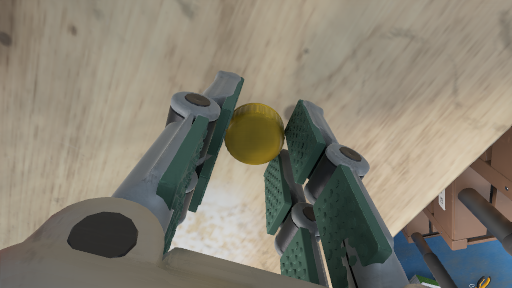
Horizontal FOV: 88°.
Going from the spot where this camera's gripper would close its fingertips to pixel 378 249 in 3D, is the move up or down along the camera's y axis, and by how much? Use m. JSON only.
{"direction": "down", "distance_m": 0.021}

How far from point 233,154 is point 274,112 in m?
0.03

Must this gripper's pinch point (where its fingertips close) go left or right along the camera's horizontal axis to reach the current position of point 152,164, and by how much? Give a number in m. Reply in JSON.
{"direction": "left", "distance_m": 0.021}

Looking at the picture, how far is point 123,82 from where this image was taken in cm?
17.6

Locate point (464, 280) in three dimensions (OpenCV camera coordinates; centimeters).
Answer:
(121.6, 79.6, 156.2)

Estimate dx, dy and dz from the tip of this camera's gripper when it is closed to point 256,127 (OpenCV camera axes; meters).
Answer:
(0.001, -0.009, 0.002)

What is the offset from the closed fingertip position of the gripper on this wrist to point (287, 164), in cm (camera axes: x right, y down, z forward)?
(1.7, 0.9, 0.6)

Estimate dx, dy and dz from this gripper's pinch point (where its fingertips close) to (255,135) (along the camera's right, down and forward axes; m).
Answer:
(0.001, -0.005, 0.004)

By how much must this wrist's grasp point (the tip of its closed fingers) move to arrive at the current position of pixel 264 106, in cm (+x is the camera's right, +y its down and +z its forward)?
(0.5, -2.0, 0.7)

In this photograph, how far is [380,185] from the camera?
21.0 cm

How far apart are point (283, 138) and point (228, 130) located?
0.03 metres

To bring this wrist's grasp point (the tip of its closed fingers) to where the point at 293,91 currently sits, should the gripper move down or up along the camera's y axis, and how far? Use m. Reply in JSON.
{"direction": "up", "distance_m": 0.036}

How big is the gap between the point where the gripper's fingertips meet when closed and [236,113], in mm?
19

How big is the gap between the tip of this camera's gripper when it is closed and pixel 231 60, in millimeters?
68

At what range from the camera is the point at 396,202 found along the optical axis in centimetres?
21.7

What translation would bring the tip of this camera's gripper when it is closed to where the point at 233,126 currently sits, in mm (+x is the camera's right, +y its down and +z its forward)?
(-10, -10, 1)

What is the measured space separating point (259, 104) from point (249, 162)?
0.100 ft

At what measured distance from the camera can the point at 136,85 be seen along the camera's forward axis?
177 mm

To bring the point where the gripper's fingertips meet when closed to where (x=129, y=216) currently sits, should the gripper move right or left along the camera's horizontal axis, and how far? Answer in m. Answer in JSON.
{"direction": "left", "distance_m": 0.018}

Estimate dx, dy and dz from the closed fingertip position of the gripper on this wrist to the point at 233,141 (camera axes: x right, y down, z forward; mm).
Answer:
(-10, -3, 6)
